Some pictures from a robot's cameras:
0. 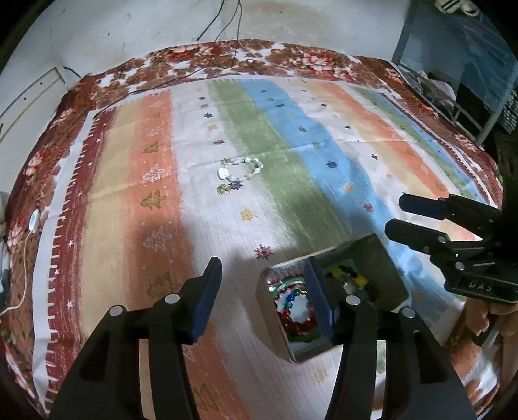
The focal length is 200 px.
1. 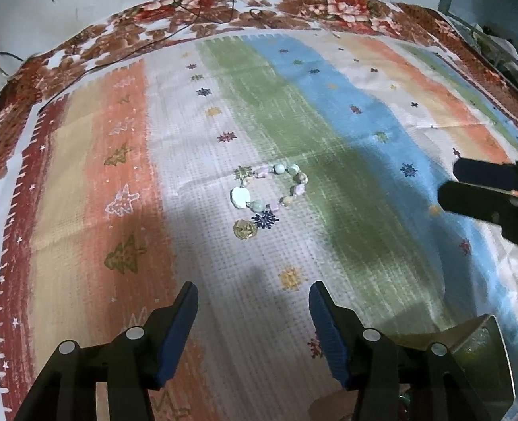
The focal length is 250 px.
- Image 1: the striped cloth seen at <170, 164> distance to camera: 25.5 centimeters
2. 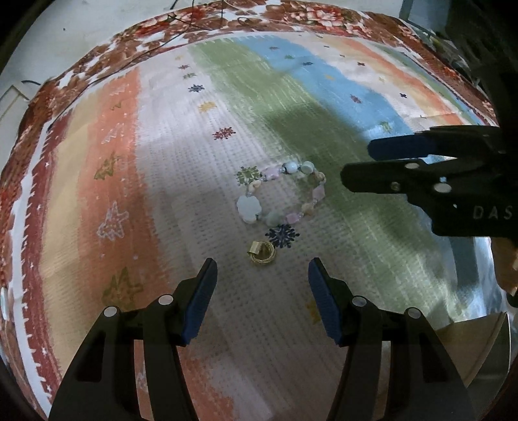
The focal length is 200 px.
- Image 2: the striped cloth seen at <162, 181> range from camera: 16.0 centimeters
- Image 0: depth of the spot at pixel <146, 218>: 25.6 centimeters
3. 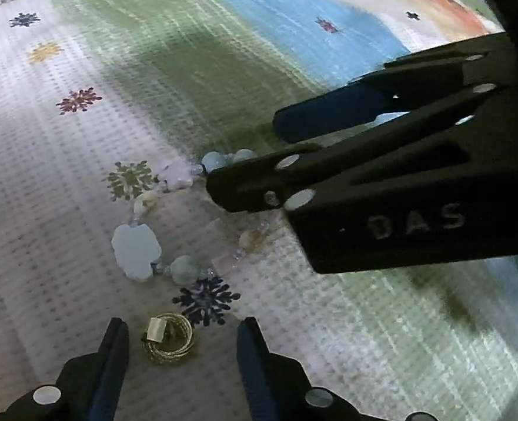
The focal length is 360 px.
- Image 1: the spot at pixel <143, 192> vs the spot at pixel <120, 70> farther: The spot at pixel <120, 70>
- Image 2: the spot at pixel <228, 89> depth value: 22.7 centimeters
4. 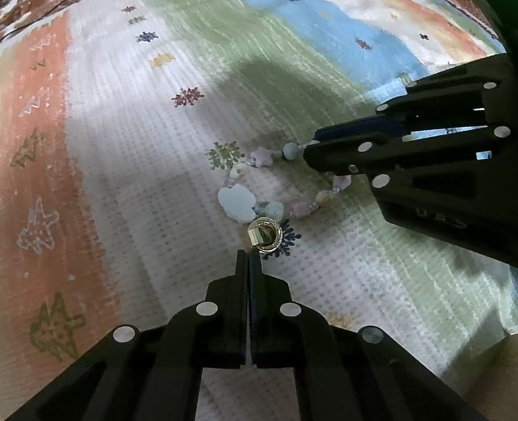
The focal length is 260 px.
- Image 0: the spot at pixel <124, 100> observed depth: 46.3 centimeters
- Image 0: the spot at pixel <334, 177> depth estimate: 34.7 centimeters
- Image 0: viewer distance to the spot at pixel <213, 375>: 15.5 centimeters
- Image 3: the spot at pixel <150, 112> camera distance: 16.6 centimeters
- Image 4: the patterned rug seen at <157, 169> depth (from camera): 14.5 centimeters
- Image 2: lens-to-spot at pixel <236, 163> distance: 17.1 centimeters
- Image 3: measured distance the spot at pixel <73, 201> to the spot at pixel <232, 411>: 10.1 centimeters
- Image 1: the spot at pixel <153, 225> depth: 21.4 centimeters
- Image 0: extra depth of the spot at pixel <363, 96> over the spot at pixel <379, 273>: 45.8 centimeters
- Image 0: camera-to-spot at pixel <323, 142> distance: 40.2 centimeters
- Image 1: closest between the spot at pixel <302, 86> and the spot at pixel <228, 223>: The spot at pixel <228, 223>
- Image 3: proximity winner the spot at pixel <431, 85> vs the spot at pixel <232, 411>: The spot at pixel <232, 411>
